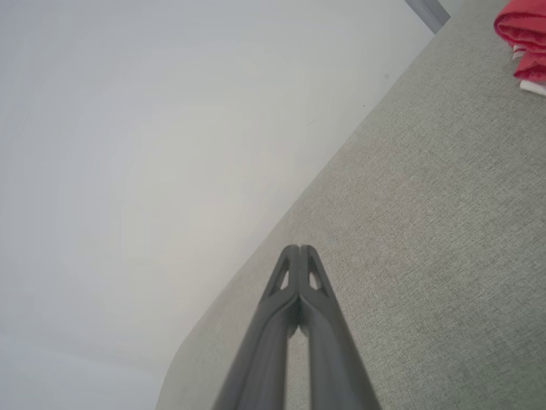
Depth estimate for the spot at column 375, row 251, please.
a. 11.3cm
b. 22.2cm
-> b. 22.2cm
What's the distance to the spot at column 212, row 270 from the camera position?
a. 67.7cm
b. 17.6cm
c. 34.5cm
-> a. 67.7cm
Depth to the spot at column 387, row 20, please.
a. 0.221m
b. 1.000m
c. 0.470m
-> c. 0.470m
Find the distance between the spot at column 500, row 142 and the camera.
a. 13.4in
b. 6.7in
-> b. 6.7in
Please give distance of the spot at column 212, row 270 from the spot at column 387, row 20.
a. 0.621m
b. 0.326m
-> a. 0.621m
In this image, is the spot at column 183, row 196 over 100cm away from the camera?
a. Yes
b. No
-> b. No
